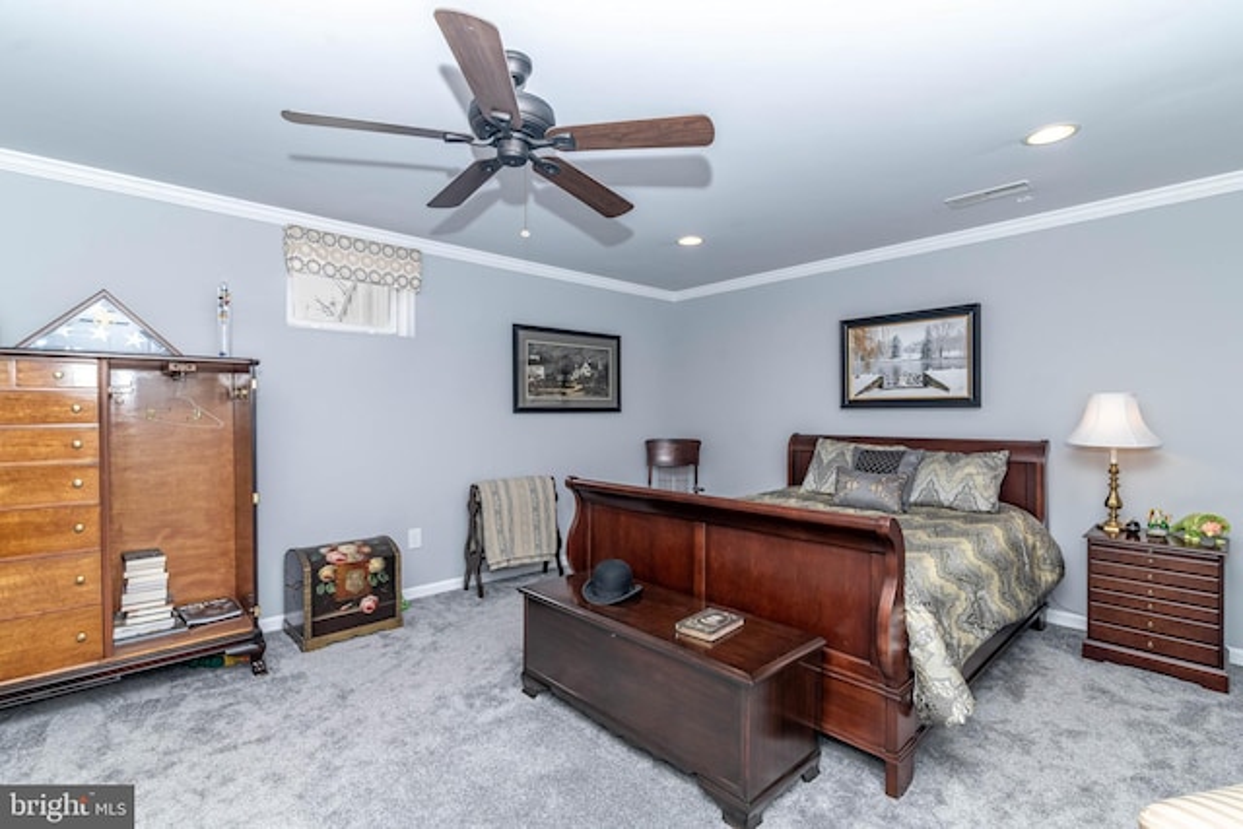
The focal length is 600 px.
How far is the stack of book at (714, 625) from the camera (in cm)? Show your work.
Edges: (678, 637), (734, 613)
True size ≈ 22.3 cm
Size in the image = √((734 − 678)² + (637 − 613)²) = 61 px
Distance from the camera = focal length × true size / size in the image = 600 × 22.3 / 61 = 219.3 cm
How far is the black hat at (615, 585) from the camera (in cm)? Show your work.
Edges: (582, 587), (642, 587)
True size ≈ 25.3 cm
Size in the image = 642 − 582 = 60 px
Distance from the camera = focal length × true size / size in the image = 600 × 25.3 / 60 = 253.0 cm
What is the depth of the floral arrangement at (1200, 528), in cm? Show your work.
Edges: (1170, 527), (1230, 527)
True size ≈ 30.1 cm
Size in the image = 1230 − 1170 = 60 px
Distance from the camera = focal length × true size / size in the image = 600 × 30.1 / 60 = 301.0 cm
